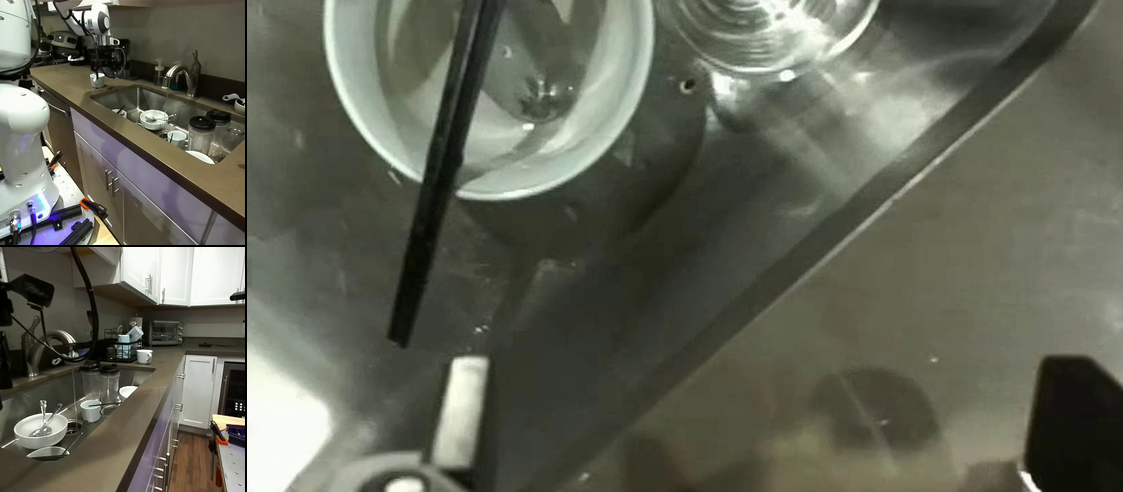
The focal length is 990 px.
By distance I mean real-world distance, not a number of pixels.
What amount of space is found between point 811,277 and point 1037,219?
5.3 cm

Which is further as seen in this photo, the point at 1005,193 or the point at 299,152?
the point at 299,152

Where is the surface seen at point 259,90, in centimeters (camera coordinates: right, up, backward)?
(-17.9, 6.6, -40.6)

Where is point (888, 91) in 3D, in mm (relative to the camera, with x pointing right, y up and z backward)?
(73, 56, -376)

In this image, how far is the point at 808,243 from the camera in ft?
0.822

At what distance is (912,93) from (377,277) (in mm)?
233

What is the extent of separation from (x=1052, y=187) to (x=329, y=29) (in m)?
0.224

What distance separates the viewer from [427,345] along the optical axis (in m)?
0.431

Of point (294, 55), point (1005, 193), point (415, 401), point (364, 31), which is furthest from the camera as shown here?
point (415, 401)

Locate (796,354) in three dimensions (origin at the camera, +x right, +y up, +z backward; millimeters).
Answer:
(27, -27, -246)

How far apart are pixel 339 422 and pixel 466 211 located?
11.6 centimetres

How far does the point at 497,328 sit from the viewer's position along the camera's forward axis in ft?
1.405

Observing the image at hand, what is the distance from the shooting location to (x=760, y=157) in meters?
0.394

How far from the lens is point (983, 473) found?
25.6 cm

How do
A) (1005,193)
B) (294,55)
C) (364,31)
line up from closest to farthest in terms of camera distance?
1. (1005,193)
2. (364,31)
3. (294,55)

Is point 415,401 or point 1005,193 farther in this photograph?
point 415,401

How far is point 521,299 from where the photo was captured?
426mm

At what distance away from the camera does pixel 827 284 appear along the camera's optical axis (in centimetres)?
24.2

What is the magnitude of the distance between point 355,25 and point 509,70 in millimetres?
70

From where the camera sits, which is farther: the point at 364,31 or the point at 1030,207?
the point at 364,31

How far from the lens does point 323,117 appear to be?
1.346ft

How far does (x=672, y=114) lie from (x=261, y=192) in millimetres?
180

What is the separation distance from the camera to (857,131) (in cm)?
38.2
